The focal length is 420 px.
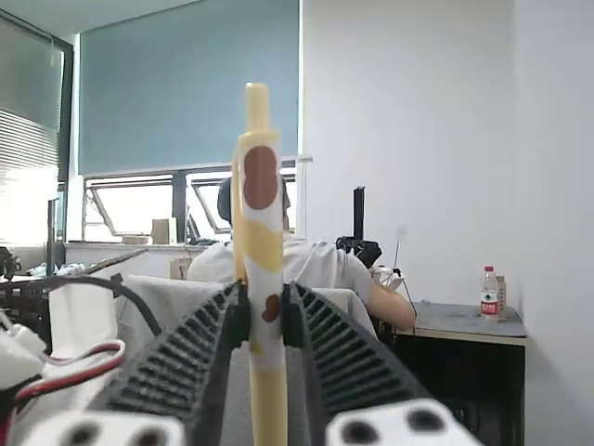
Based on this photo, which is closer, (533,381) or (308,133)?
(533,381)

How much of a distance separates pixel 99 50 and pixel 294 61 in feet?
4.786

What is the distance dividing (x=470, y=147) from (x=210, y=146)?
1341 millimetres

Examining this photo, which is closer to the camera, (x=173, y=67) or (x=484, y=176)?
(x=484, y=176)

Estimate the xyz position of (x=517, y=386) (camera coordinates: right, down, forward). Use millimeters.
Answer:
(780, 575, 1456)

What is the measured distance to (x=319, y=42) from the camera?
80.95 inches

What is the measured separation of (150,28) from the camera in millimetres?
2572

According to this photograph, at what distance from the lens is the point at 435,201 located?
179.2 centimetres

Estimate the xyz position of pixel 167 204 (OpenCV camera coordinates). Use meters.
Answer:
(-0.742, -0.092, 2.525)

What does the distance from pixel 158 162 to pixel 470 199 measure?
5.700 feet

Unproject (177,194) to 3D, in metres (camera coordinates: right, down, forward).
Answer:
(-0.674, -0.151, 2.497)

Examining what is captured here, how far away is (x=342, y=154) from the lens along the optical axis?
1.984m

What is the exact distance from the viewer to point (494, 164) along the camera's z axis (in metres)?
1.693

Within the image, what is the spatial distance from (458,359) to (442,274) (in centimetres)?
36.0

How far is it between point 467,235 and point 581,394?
664 mm

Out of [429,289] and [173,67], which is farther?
[173,67]

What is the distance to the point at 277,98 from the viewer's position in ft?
7.084

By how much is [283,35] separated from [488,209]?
4.288 feet

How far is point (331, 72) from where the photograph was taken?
79.60 inches

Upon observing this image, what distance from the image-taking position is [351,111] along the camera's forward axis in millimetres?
1972

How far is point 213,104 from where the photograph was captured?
2343mm
